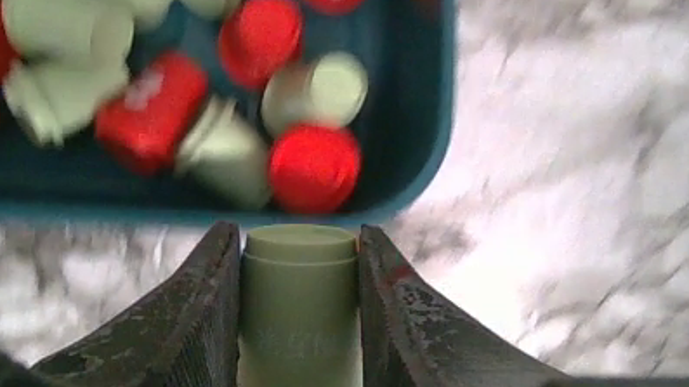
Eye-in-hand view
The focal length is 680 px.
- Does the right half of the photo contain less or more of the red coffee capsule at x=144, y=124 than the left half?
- less
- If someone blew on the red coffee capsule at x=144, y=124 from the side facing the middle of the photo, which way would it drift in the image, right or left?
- left
